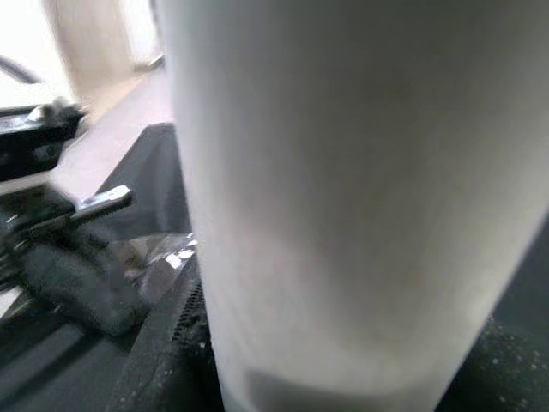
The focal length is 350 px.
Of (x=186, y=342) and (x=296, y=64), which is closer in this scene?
(x=296, y=64)

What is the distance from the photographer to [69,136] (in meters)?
0.188

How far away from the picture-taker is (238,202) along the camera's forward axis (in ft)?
0.164

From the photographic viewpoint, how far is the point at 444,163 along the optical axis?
0.042 metres

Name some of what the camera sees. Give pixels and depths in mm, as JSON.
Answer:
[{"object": "leg", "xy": [342, 188], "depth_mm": 45}]

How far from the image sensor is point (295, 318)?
0.188 feet

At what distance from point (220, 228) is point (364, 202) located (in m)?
0.022

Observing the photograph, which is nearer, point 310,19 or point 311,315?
point 310,19

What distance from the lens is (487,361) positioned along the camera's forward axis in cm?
6.2

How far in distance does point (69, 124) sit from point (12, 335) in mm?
113

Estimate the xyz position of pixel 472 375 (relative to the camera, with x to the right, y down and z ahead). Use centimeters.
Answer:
(3.5, 3.1, 6.2)

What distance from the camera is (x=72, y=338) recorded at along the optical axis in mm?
179

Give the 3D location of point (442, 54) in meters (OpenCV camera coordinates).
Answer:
(0.018, -0.016, 0.037)

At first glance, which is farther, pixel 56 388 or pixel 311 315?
pixel 56 388

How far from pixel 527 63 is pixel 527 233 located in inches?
1.00

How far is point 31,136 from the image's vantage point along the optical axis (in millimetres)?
172

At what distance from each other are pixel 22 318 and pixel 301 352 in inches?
7.52

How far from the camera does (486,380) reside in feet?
0.200
